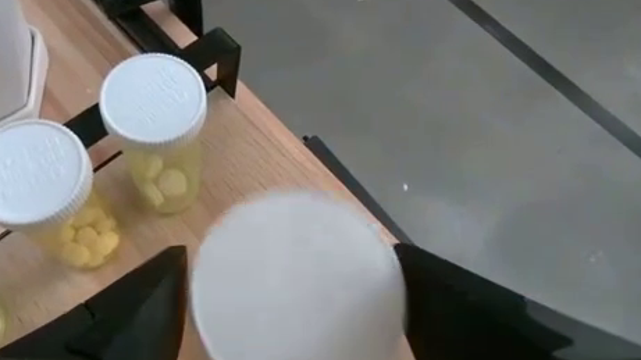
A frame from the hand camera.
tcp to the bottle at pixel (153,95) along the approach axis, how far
Estimated 17 mm.
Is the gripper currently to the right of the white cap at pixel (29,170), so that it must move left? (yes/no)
Yes.
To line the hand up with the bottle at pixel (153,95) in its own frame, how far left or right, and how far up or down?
The in-plane displacement from the gripper axis to the bottle at pixel (153,95) amounts to 35 mm to the left and 37 mm up.
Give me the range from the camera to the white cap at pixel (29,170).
The white cap at pixel (29,170) sits about 102 mm away.
